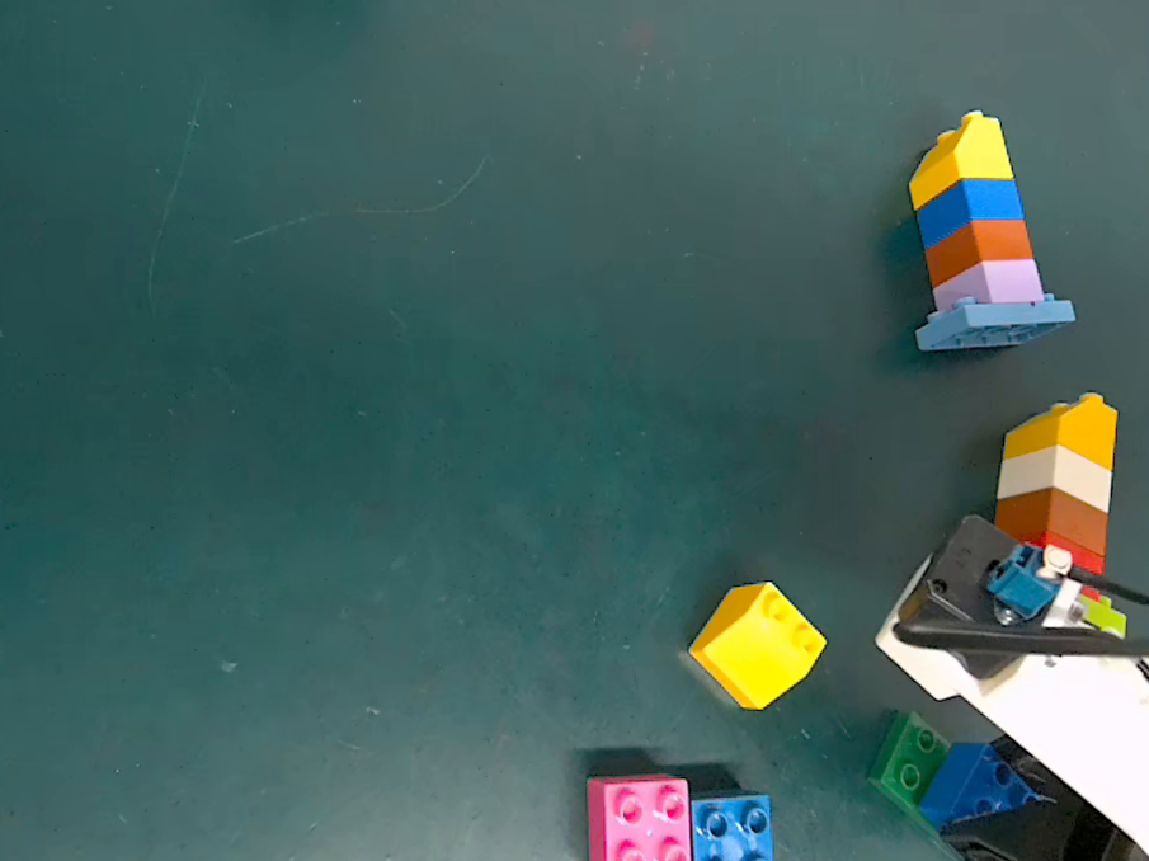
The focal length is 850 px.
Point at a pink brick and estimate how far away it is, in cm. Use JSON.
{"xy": [636, 805], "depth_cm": 29.4}
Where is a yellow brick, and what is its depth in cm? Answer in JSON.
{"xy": [756, 647], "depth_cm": 31.1}
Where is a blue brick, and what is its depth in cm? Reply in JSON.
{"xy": [730, 822], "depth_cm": 30.7}
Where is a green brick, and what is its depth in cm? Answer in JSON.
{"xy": [908, 763], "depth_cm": 33.6}
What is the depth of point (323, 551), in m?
0.295
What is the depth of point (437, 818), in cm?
28.9
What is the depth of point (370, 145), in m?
0.328
